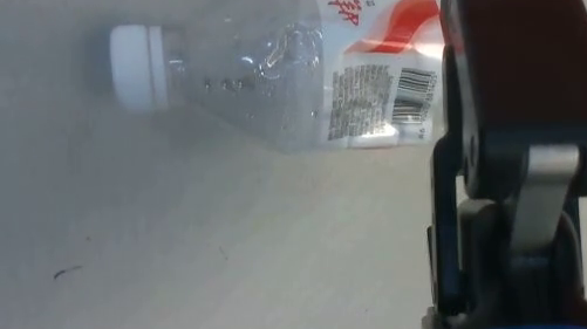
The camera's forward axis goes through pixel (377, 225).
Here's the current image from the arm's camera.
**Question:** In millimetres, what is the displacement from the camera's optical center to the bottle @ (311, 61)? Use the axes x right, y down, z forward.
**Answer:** (-24, -59, 256)

